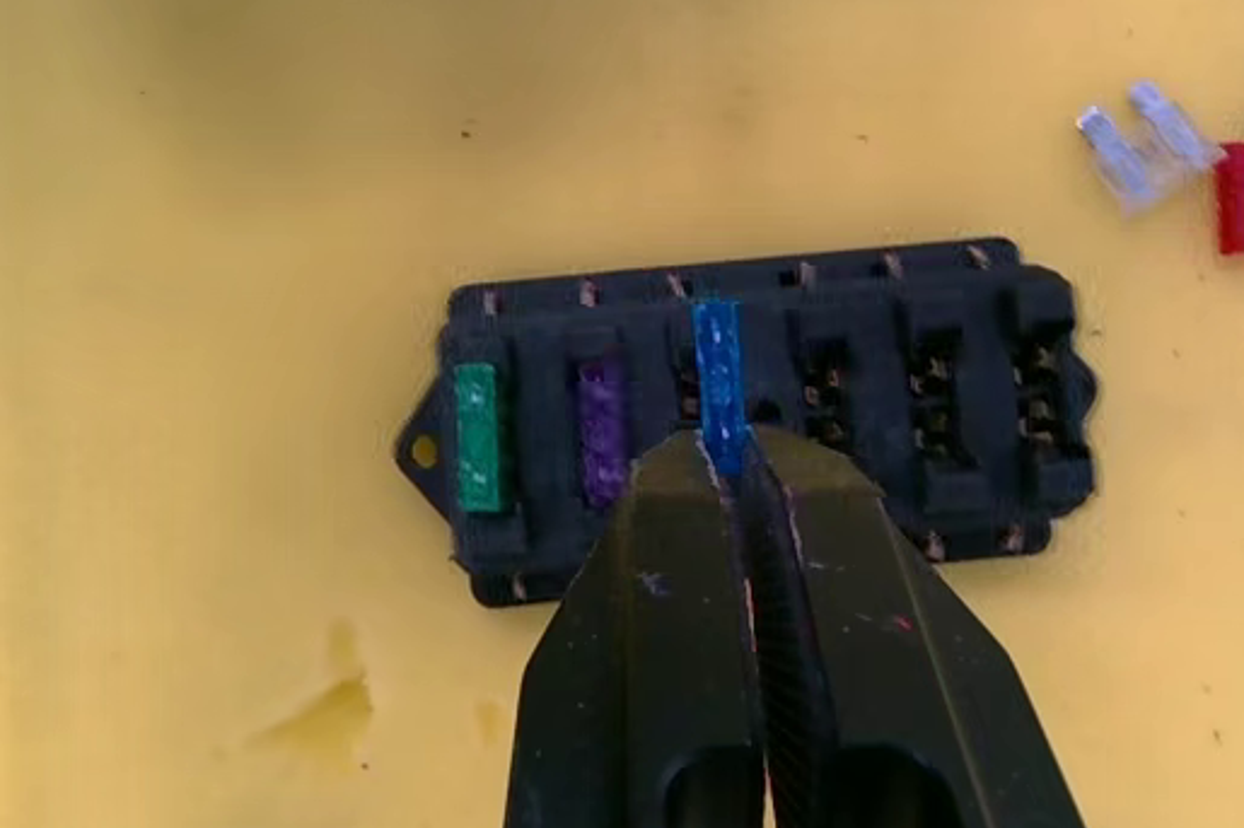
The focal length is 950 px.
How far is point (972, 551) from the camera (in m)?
0.16
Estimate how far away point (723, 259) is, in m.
0.17
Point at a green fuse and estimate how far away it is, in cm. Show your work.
Pixel: (474, 438)
Endpoints: (471, 362), (486, 513)
Size in pixels = sqrt((486 - 471)^2 + (513 - 362)^2) = 152 px
Actual size: about 2.3 cm
Depth = focal length * actual size / size in pixels = 950 * 2.3 / 152 = 14.4 cm
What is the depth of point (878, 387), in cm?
15.2
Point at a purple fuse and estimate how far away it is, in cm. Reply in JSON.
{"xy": [597, 433], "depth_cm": 14.9}
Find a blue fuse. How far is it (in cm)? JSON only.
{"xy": [716, 370], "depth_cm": 11.8}
